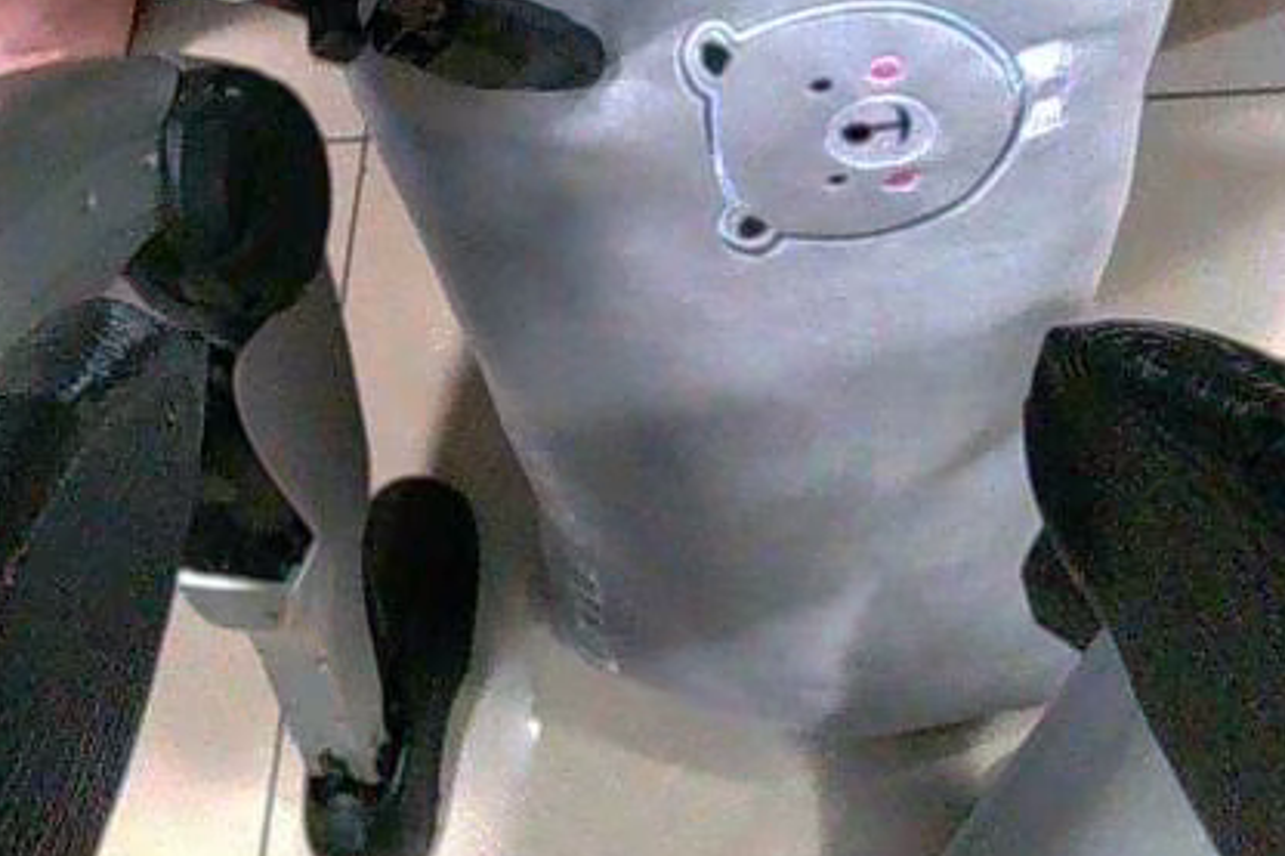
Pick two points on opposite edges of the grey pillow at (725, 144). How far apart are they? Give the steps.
True size ≈ 22.6 cm
Edge pixels: (364, 69), (1114, 226)
Apparent size = √((1114 − 364)² + (226 − 69)²) = 766 px
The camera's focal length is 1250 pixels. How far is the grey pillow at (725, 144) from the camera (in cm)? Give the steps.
Distance from the camera = focal length × true size / apparent size = 1250 × 22.6 / 766 = 36.9 cm
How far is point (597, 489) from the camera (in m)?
0.461
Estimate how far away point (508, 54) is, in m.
0.316
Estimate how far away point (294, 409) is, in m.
0.462
